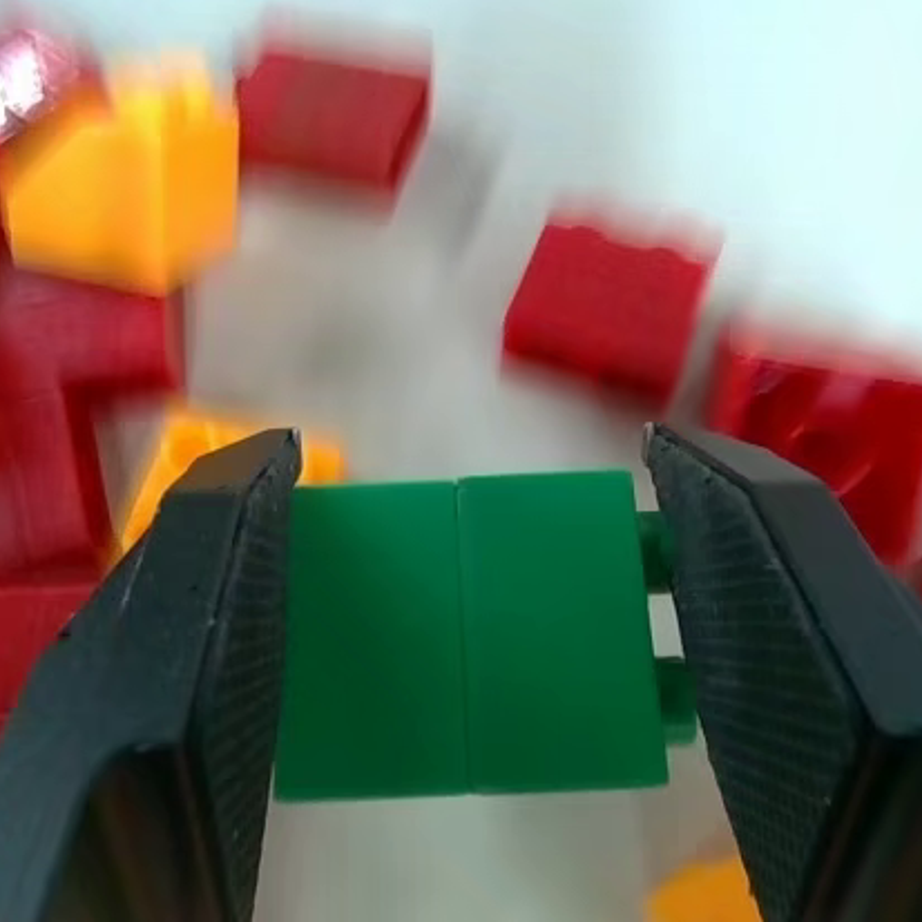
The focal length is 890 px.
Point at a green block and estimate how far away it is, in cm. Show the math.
Pixel: (476, 628)
Opposite edges: (474, 476), (487, 792)
Apparent size = √((487 − 474)² + (792 − 476)²) = 316 px
Physical size ≈ 3.2 cm
Distance = focal length × physical size / apparent size = 890 × 3.2 / 316 = 9.0 cm
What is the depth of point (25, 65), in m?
0.175
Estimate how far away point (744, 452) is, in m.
0.090
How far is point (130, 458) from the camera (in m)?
0.147
